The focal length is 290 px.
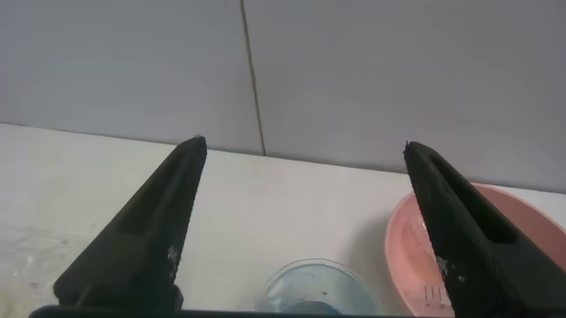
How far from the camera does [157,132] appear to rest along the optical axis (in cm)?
41.1

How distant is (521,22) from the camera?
0.214 m

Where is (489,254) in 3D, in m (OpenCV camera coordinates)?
(0.054, 0.024, 0.073)

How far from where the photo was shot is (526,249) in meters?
0.074

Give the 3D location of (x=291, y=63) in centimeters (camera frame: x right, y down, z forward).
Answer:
(1.0, -9.7, 28.2)

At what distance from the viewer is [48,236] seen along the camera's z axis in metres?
0.335

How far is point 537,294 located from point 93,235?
39.1 centimetres

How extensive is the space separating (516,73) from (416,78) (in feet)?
0.259

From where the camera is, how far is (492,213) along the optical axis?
0.084 meters

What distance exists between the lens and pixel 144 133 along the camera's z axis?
16.54 inches

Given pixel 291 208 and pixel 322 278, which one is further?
pixel 291 208

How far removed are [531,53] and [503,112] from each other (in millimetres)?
62

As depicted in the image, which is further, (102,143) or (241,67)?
(102,143)

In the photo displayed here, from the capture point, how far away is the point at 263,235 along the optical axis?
1.058 feet

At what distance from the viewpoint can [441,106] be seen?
0.930 feet

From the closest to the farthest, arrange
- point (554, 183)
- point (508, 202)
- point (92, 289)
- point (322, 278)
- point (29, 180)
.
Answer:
point (92, 289)
point (322, 278)
point (508, 202)
point (554, 183)
point (29, 180)

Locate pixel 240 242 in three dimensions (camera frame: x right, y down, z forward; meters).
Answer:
(-0.044, 0.089, 0.318)

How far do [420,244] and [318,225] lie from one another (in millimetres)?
105

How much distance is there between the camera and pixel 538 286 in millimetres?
64

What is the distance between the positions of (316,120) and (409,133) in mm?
105

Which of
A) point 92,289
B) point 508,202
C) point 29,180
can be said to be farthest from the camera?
point 29,180

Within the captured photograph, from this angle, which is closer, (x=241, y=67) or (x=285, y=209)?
(x=241, y=67)

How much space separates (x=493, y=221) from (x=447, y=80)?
221mm
